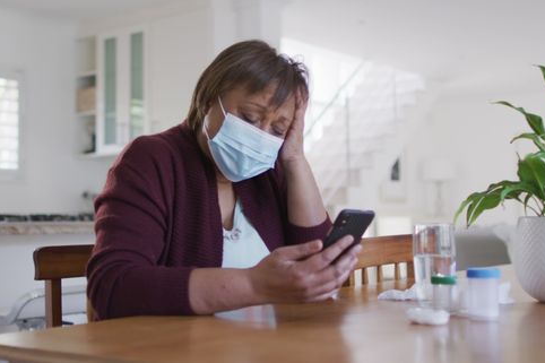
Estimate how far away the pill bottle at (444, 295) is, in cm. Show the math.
Edge pixels: (449, 275), (449, 312)
Actual size ≈ 5.9 cm
Size in the image = 312 − 275 = 37 px
Focal length ≈ 760 px
Distance from the camera = focal length × actual size ÷ size in the image = 760 × 5.9 ÷ 37 = 121.2 cm
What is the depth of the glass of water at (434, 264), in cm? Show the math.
Edge pixels: (427, 224), (431, 299)
Actual size ≈ 13.5 cm
Size in the image = √((431 − 427)² + (299 − 224)²) = 75 px
Distance from the camera = focal length × actual size ÷ size in the image = 760 × 13.5 ÷ 75 = 136.8 cm
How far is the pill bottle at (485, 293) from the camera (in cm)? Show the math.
Edge pixels: (483, 267), (482, 319)
Actual size ≈ 8.1 cm
Size in the image = √((483 − 482)² + (319 − 267)²) = 52 px
Distance from the camera = focal length × actual size ÷ size in the image = 760 × 8.1 ÷ 52 = 118.4 cm
